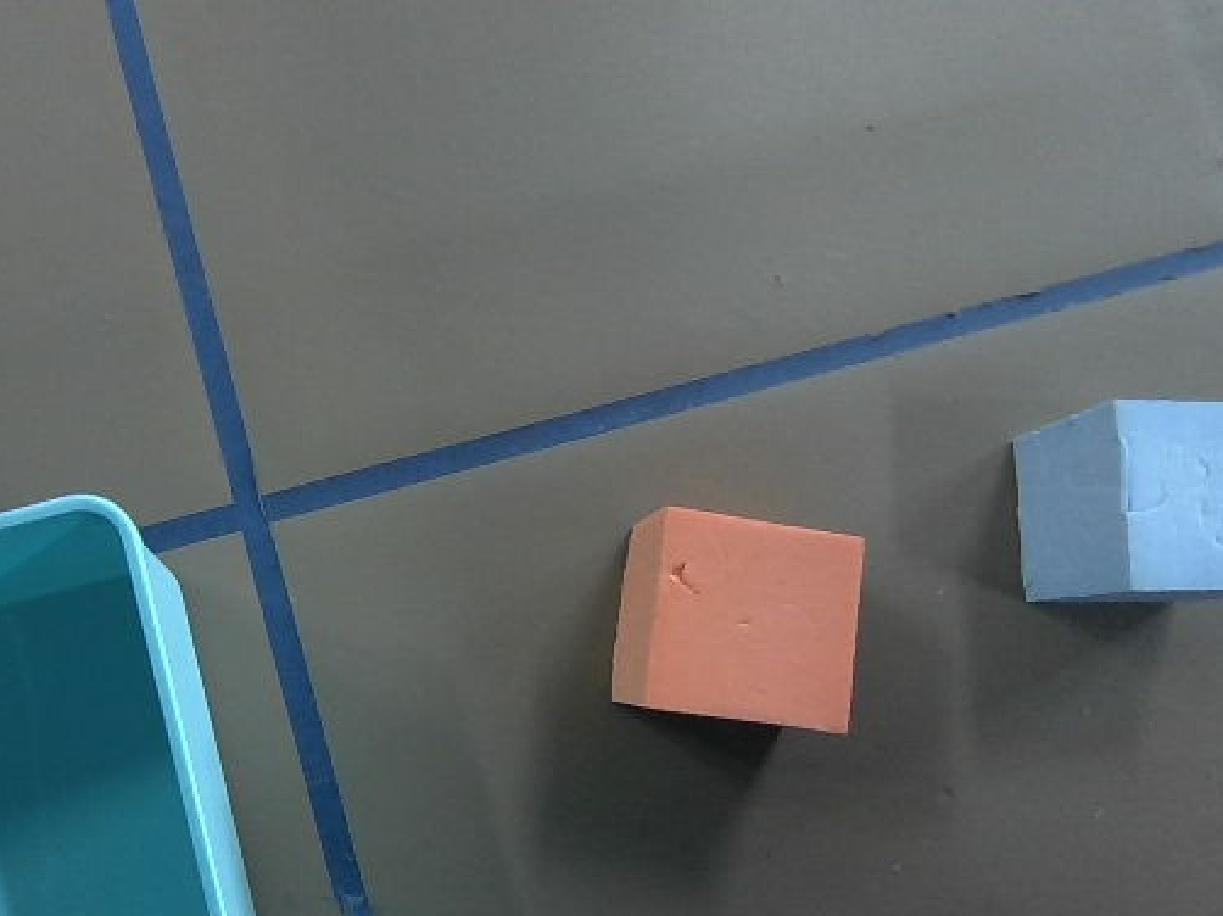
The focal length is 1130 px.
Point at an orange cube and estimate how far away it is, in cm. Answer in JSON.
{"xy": [741, 607], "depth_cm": 34.2}
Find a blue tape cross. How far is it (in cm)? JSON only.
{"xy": [210, 347], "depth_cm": 39.8}
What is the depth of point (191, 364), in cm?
39.6
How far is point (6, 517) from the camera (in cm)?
28.4
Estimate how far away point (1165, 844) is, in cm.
40.3
